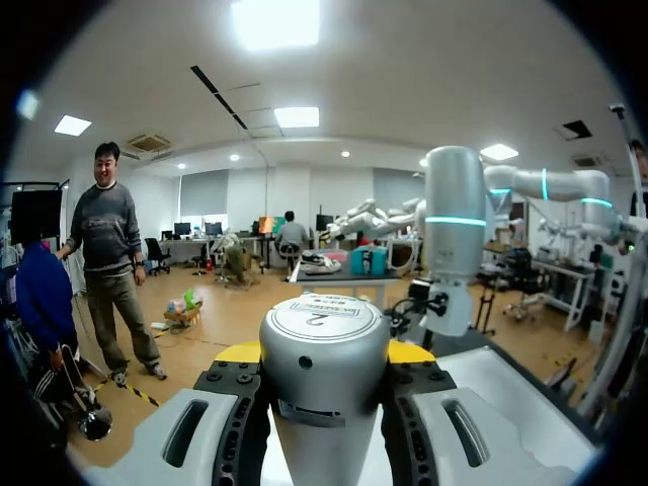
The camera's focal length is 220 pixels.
**Guess how far the silver inspection probe at (324,399) is from the lens.**
0.06 metres

**I want to know how far the spot at pixel (309,244) is from the silver inspection probe at (324,399).**
4.27 metres

**Is the distance from the camera to the spot at pixel (168,359) smaller than the distance from the camera to the spot at pixel (166,171)? Reply YES or NO.**
YES

**What's the range from the camera to the spot at pixel (187,265)?**
4.37 metres

**Pick the nearer of the spot at pixel (302,378) and the spot at pixel (309,244).**
the spot at pixel (302,378)

